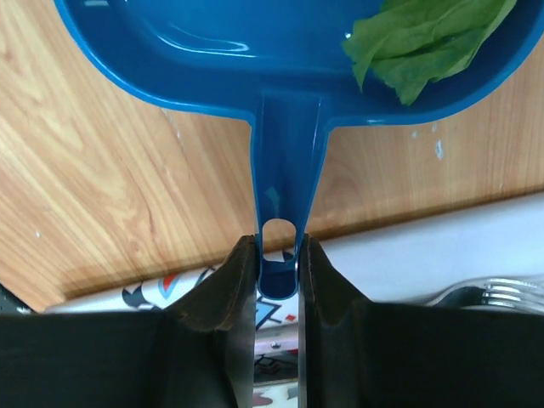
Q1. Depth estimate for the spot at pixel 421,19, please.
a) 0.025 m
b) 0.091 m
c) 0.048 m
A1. b

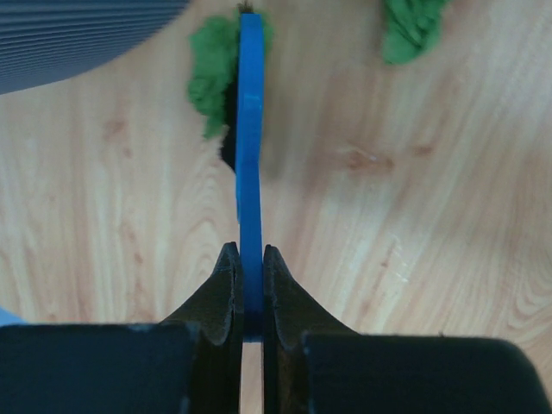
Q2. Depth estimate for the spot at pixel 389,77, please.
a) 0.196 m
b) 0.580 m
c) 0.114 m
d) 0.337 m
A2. a

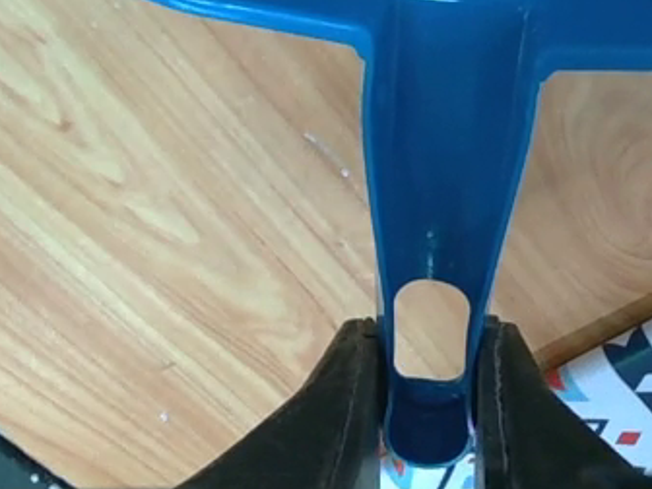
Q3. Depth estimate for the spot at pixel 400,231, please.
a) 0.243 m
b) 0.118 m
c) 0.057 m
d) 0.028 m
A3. b

